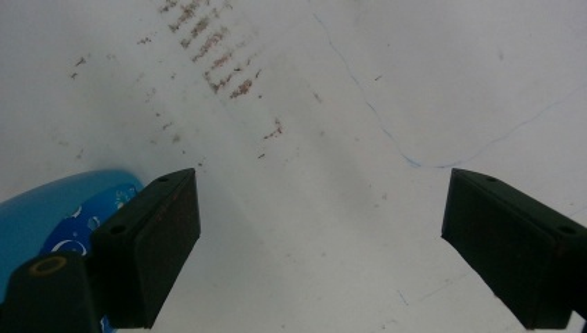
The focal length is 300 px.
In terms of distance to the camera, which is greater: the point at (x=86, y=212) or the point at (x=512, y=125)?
The point at (x=512, y=125)
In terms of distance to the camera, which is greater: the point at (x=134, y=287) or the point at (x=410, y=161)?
The point at (x=410, y=161)
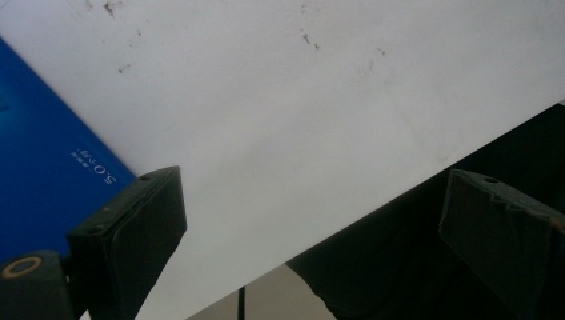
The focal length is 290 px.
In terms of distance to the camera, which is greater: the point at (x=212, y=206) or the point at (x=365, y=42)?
The point at (x=212, y=206)
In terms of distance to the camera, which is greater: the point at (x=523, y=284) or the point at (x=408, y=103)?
The point at (x=408, y=103)
